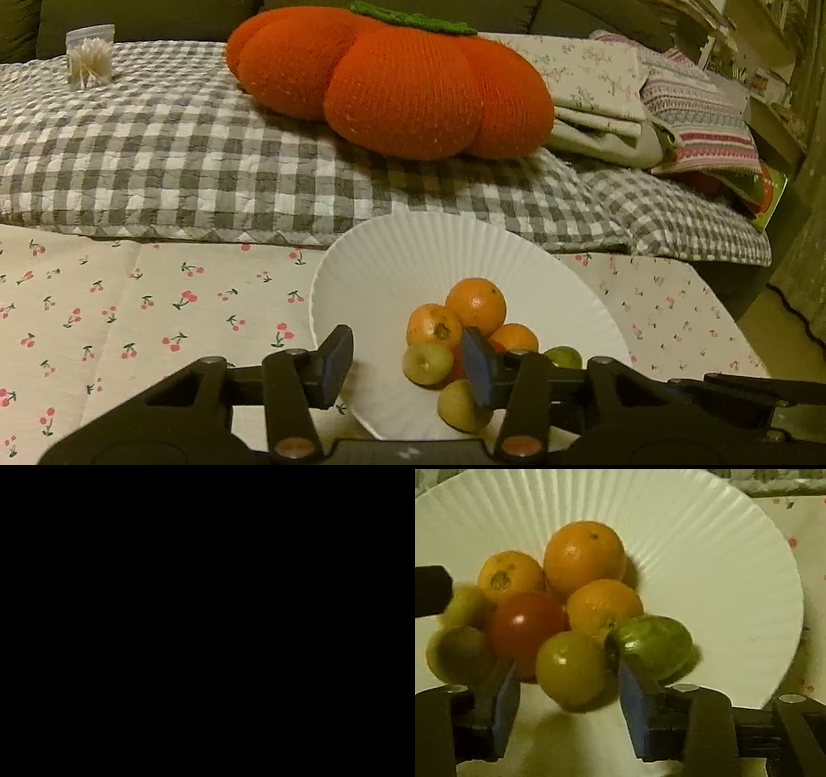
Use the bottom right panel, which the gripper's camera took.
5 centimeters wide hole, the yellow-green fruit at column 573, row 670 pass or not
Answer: Yep.
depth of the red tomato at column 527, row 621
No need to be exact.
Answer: Around 20 centimeters.
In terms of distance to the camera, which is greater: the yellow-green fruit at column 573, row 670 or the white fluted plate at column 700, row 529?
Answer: The white fluted plate.
